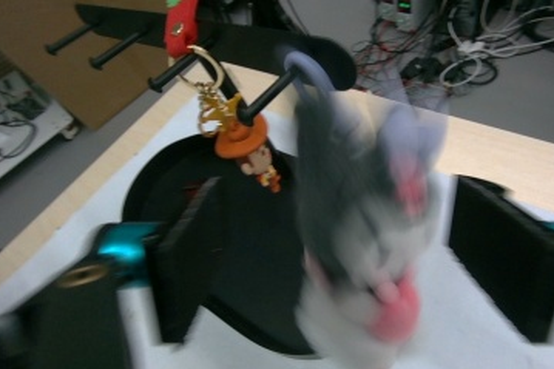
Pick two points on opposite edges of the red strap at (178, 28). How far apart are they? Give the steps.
Actual size ~ 1.7 cm
Edge pixels: (166, 28), (197, 29)
Apparent size = sqrt((197 - 166)**2 + (29 - 28)**2) = 31 px
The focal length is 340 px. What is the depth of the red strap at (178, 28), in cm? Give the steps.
Distance from the camera = focal length * actual size / apparent size = 340 * 1.7 / 31 = 18.6 cm
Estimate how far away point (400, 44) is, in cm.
140.4
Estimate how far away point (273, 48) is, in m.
0.15
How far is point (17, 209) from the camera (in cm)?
150.6
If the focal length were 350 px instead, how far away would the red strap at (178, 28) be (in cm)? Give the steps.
Distance from the camera = focal length * actual size / apparent size = 350 * 1.7 / 31 = 19.2 cm
